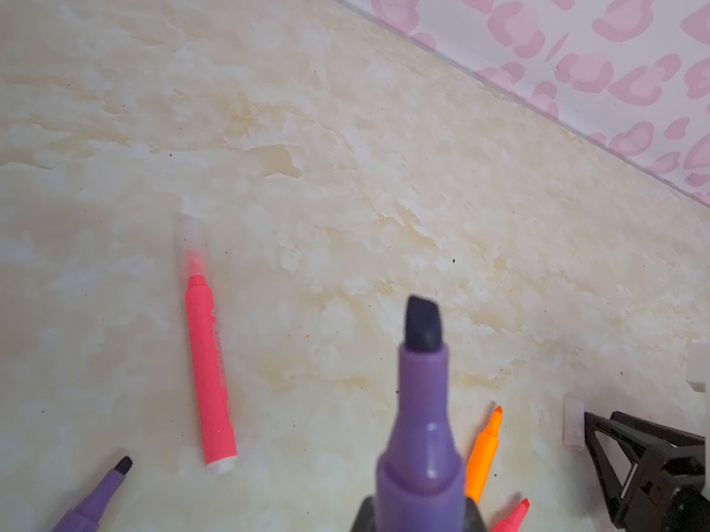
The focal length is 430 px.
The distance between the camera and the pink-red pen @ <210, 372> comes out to 25 centimeters.
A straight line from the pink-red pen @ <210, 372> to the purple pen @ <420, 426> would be 21 centimeters long.
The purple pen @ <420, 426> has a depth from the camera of 6 centimeters.
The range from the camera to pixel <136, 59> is 34 centimeters.
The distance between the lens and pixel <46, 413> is 23 centimeters.
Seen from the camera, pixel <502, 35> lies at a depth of 49 centimeters.
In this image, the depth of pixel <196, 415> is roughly 25 centimeters.
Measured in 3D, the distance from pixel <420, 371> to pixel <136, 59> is 36 centimeters.
